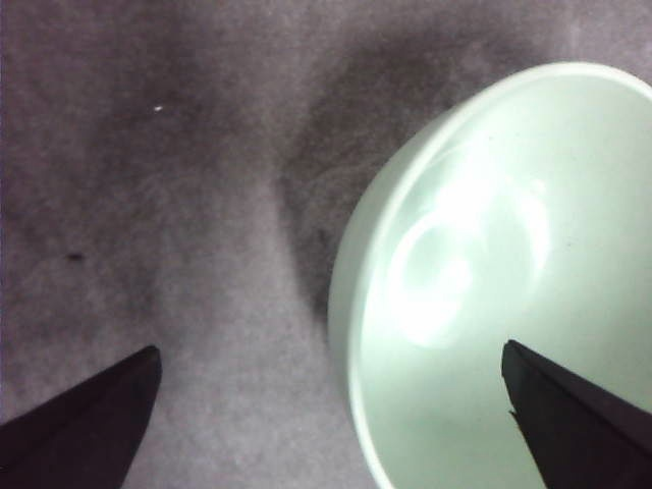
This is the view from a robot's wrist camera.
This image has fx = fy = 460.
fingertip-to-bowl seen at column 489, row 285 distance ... 8 cm
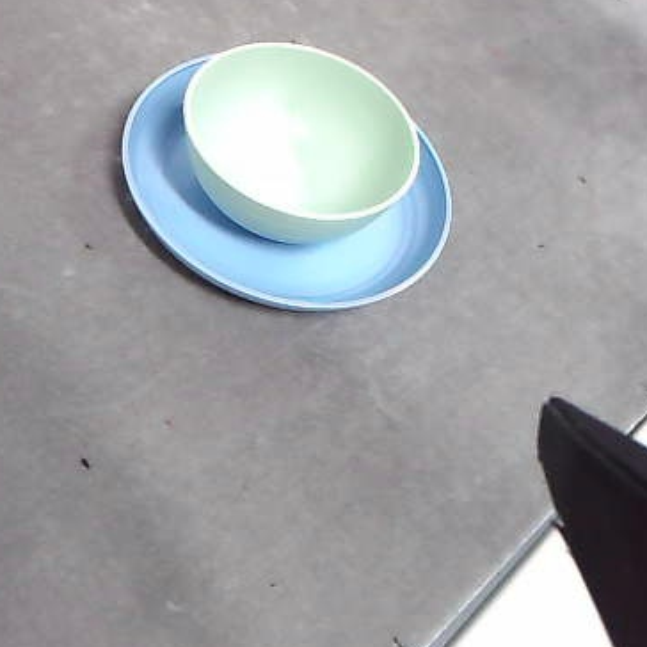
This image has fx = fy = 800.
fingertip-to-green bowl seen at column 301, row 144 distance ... 41 cm
